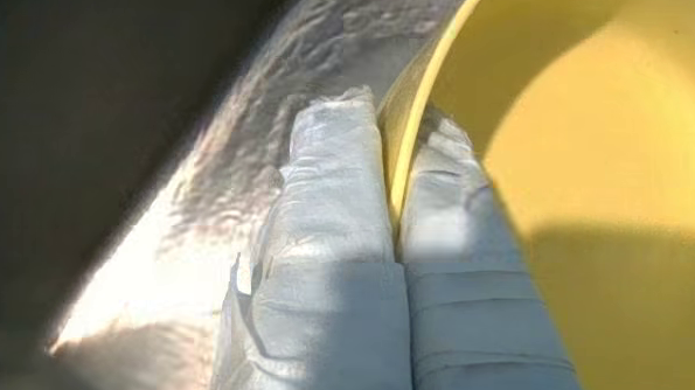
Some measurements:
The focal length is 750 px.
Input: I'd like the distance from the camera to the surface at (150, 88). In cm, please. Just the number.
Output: 40.7
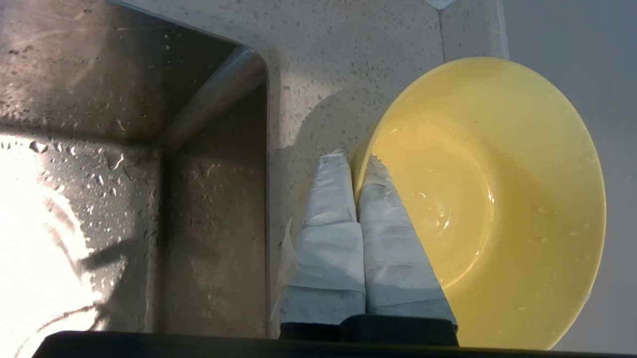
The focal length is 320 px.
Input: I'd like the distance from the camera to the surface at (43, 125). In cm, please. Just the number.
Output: 27.4
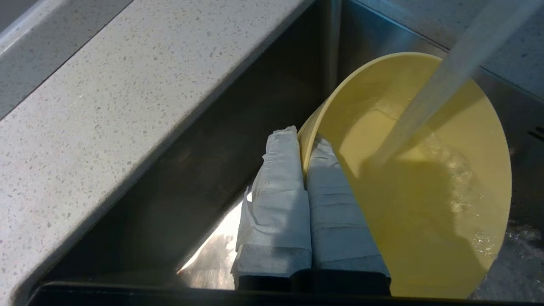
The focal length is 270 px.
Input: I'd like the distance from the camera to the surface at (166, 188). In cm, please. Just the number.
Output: 28.1
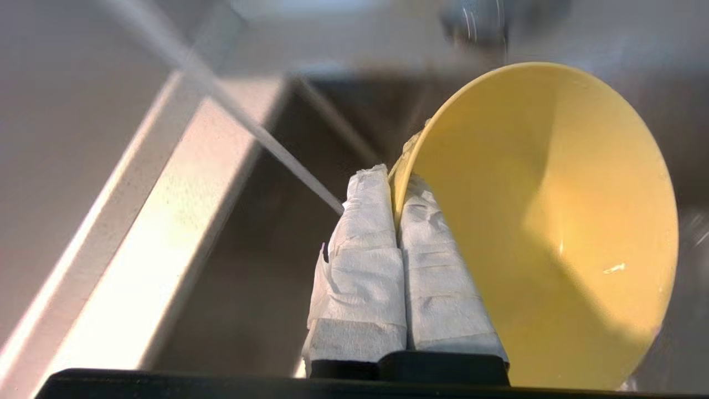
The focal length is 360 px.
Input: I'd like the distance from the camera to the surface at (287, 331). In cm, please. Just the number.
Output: 48.5
